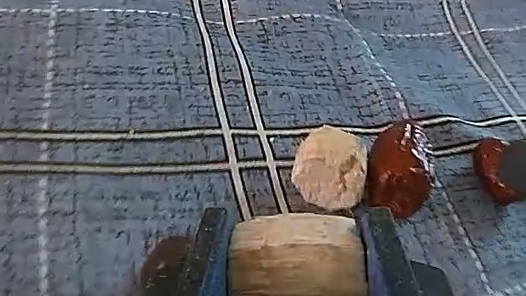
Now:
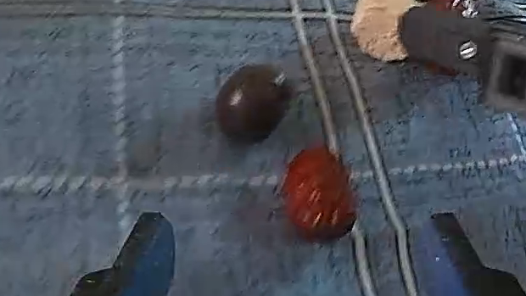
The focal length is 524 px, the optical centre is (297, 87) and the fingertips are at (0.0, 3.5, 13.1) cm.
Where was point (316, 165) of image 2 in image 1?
out of view
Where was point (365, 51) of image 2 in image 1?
[308, 201]
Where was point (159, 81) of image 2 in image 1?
[85, 250]
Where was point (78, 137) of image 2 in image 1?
out of view
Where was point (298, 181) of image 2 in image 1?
out of view
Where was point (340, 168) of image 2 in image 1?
out of view
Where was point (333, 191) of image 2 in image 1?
out of view
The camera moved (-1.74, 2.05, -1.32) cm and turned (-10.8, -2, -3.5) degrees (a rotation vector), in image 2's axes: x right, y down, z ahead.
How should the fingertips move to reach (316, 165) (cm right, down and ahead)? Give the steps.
Same point in image 1: out of view, so can't triangulate
Estimated depth ≈ 15.3 cm
Right of the camera = (x − centre x) × depth ÷ focal length = (316 − 297) × 15.3 ÷ 524 = 0.6 cm
Down from the camera = (y − centre y) × depth ÷ focal length = (165 − 87) × 15.3 ÷ 524 = 2.3 cm
From the fingertips = (right, down, depth) − fingertips = (0.6, 2.3, 15.3) − (0.0, 3.5, 13.1) = (0.6, -1.2, 2.2) cm
Between the fingers? no
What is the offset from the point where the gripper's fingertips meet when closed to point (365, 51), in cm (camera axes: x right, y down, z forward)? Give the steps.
Same point in image 1: (308, 201)
Lens distortion: small
Corrected for the turn = (308, 201) rotated by (10.8, 2, 3.5) degrees = (322, 102)
Parallax in y = 102 − 51 = 51 px
Pixels from centre = 102 − 87 = 15 px
Depth = (focal length × move down − pixels from centre × move ahead) ÷ parallax = (524 × 2.05 − 15 × (-1.32)) ÷ 51 = (1074.2 − (-19.8)) ÷ 51 = 1094 ÷ 51 = 21.5 cm
Right of the camera = (x − centre x) × depth ÷ focal length = (365 − 297) × 21.5 ÷ 524 = 2.8 cm
Down from the camera = (y − centre y) × depth ÷ focal length = (51 − 87) × 21.5 ÷ 524 = -1.5 cm
From the fingertips = (right, down, depth) − fingertips = (2.8, -1.5, 21.5) − (0.0, 3.5, 13.1) = (2.8, -5.0, 8.4) cm
Between the fingers? no
